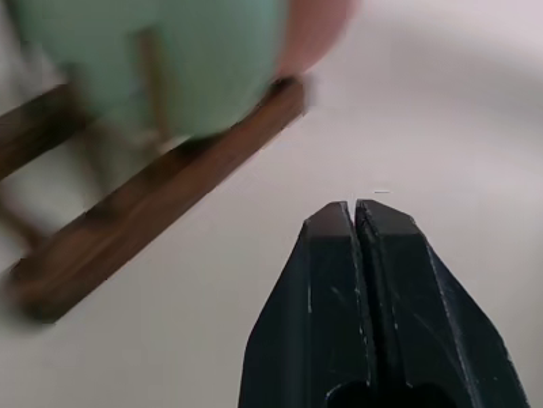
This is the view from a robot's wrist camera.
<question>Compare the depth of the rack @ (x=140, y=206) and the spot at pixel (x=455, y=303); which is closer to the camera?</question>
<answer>spot at pixel (x=455, y=303)</answer>
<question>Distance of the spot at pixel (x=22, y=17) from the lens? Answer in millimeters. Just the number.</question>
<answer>261</answer>
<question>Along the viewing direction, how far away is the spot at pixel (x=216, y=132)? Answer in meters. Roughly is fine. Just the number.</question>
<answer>0.27</answer>
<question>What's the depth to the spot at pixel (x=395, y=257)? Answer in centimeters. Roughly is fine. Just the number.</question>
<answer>7</answer>
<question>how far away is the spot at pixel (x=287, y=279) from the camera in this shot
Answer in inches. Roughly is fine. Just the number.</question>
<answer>3</answer>
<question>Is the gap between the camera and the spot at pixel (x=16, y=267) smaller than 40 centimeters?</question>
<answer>yep</answer>
